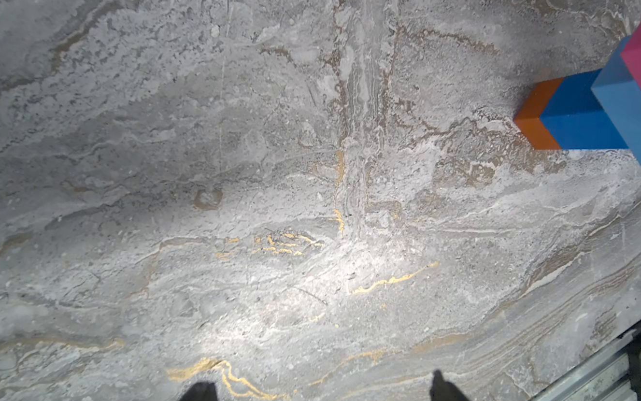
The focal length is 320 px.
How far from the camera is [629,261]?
0.916 ft

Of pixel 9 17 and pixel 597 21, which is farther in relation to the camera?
pixel 597 21

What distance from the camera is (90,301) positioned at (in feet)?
0.53

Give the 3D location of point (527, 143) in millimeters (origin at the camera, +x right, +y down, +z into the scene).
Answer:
(147, -37, 230)

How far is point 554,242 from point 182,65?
0.28 meters

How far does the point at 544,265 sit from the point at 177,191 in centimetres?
26.8

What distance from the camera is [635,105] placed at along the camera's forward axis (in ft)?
0.50

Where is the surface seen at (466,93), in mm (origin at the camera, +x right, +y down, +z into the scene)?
(94, -64, 211)

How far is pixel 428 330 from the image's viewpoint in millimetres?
225

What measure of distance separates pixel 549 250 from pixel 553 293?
0.121 ft

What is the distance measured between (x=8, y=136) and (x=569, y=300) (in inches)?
14.92

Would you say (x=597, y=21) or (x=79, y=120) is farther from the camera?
(x=597, y=21)

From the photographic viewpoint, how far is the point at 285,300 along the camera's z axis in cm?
19.1

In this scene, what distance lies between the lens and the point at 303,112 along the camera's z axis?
0.598 ft

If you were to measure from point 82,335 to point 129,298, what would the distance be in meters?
0.03

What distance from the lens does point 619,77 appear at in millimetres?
151

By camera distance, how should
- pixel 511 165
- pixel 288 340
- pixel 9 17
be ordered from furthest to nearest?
1. pixel 511 165
2. pixel 288 340
3. pixel 9 17

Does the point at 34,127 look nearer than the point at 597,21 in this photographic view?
Yes

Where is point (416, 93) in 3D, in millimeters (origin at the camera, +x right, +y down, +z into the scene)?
(59, -61, 201)

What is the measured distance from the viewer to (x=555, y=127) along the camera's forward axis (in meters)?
0.20

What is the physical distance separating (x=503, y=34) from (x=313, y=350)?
226 mm

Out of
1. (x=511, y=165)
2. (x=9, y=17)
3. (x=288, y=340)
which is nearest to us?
(x=9, y=17)

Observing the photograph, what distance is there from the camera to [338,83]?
0.19 meters
